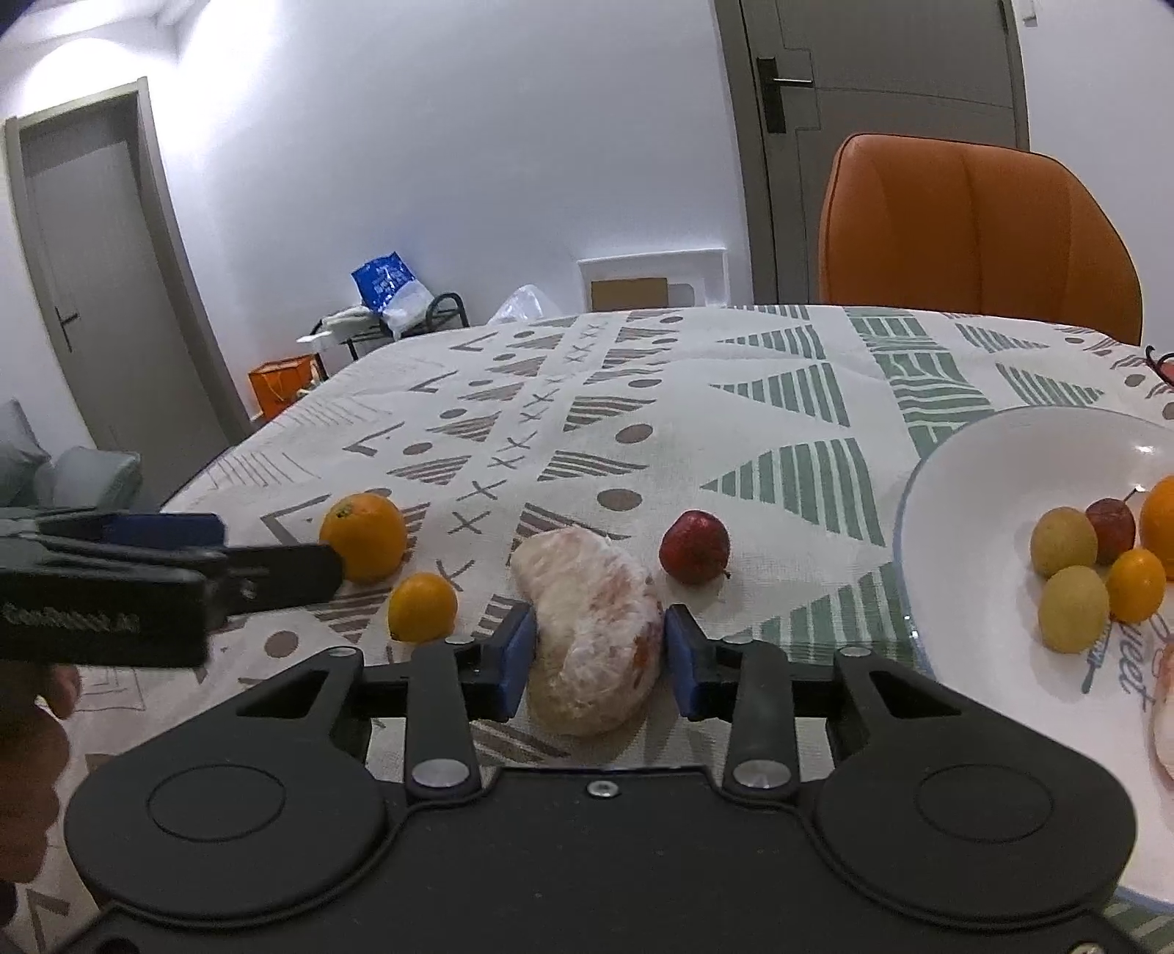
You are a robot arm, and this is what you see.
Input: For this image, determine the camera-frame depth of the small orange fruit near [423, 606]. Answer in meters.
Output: Roughly 0.179 m.
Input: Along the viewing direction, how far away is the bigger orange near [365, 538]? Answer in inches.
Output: It's 8.1 in away.
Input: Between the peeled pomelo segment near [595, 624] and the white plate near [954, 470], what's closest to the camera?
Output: The peeled pomelo segment sits closer.
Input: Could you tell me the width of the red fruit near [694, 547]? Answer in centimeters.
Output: I'd estimate 2.4 cm.
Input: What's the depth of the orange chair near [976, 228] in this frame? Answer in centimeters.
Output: The orange chair near [976, 228] sits about 52.0 cm away.
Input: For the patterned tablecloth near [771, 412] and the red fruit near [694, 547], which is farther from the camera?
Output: The patterned tablecloth is more distant.
